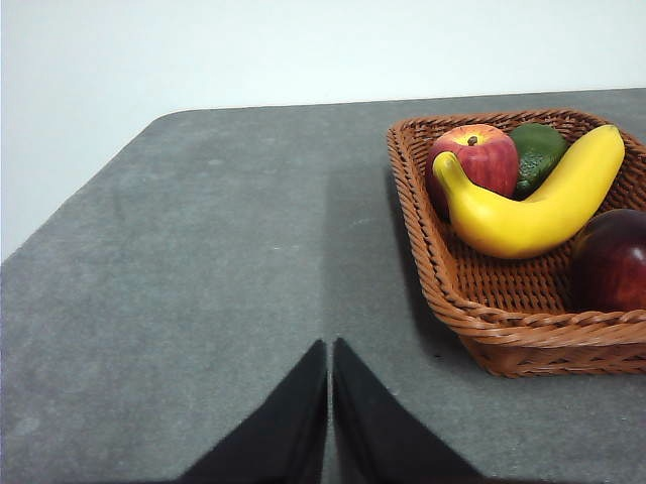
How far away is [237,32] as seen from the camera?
2.123 ft

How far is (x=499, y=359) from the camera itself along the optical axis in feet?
0.78

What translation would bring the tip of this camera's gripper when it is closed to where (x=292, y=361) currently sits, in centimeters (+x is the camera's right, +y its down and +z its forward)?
(-2.4, 4.1, 15.0)

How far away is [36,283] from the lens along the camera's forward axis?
35.1cm

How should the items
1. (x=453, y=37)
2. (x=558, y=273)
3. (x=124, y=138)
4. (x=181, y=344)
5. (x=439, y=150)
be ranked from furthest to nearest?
(x=124, y=138), (x=453, y=37), (x=439, y=150), (x=558, y=273), (x=181, y=344)

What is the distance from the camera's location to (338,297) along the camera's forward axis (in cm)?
31.9

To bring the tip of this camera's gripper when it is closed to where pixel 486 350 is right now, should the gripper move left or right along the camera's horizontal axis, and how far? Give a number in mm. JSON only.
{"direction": "right", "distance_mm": 79}

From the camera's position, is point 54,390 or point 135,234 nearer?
point 54,390

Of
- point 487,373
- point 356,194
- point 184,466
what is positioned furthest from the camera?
point 356,194

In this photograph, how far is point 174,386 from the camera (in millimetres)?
261

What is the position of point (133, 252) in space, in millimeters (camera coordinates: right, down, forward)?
(-162, 8, 380)

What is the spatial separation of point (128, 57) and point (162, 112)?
8.5 centimetres

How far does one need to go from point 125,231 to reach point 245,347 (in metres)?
0.20

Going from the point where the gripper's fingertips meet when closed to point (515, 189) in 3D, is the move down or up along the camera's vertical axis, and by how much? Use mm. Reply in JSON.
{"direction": "up", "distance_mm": 71}

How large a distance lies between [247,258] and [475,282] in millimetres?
174

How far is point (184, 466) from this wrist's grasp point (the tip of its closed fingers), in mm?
144

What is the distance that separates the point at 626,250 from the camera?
0.808 ft

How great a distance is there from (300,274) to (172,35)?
0.48 meters

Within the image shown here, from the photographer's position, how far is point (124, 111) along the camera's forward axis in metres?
0.70

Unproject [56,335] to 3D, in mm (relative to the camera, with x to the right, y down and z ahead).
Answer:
(-180, 61, 302)

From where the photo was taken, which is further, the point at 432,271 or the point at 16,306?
the point at 16,306

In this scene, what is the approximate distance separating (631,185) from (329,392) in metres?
0.28

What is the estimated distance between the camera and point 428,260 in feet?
0.81

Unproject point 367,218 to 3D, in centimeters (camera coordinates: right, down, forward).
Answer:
(3.3, -2.2, 40.8)

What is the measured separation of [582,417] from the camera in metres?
0.23

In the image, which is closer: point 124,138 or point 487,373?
point 487,373

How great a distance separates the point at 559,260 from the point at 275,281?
202mm
